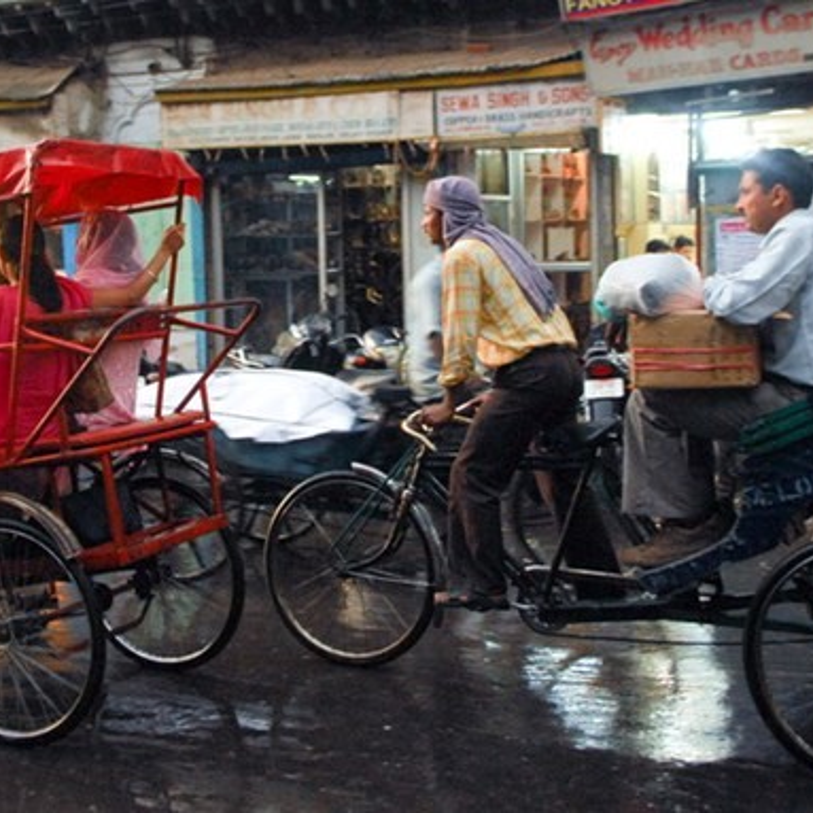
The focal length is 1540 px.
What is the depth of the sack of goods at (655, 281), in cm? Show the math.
Edge pixels: (595, 288), (703, 281)
True span ≈ 35.6 cm
Apparent span = √((703 - 595)² + (288 - 281)²) = 108 px
Depth = focal length · true span / apparent span = 1540 · 35.6 / 108 = 507.6 cm
